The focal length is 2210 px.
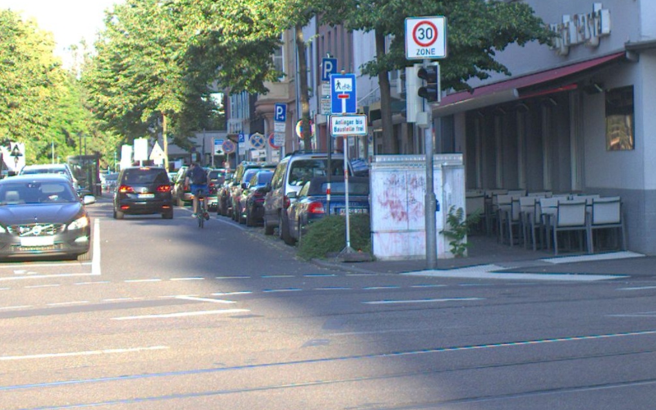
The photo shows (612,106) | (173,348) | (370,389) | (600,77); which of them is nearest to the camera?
(370,389)

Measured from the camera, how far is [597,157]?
39629mm

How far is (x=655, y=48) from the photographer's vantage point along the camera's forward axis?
33.5m

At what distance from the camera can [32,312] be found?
76.4ft

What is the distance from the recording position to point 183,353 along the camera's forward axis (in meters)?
17.2

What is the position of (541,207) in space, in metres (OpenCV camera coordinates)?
(3.67, 0.04, 38.13)

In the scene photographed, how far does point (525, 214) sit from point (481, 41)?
16.6ft

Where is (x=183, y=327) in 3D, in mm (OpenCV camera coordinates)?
(-1321, 1113, 20197)

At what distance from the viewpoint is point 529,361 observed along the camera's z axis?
16.1 m

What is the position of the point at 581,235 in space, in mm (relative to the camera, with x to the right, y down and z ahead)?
(4232, 506, 37129)

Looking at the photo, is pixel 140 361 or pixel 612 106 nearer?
pixel 140 361

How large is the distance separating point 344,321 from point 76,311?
3.91 meters

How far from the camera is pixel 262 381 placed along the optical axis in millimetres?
14980

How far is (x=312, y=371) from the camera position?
15.7 metres

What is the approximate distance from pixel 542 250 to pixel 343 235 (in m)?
3.27

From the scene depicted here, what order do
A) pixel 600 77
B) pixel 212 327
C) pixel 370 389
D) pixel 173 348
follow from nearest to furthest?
pixel 370 389 < pixel 173 348 < pixel 212 327 < pixel 600 77

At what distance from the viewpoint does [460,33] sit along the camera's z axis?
3217 centimetres

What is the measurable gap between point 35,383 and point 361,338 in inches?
147

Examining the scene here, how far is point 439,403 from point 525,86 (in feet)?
84.0

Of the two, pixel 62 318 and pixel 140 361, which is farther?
pixel 62 318

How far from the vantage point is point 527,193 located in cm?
4029

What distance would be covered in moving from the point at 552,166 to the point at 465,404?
96.5 ft

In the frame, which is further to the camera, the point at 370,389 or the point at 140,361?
the point at 140,361
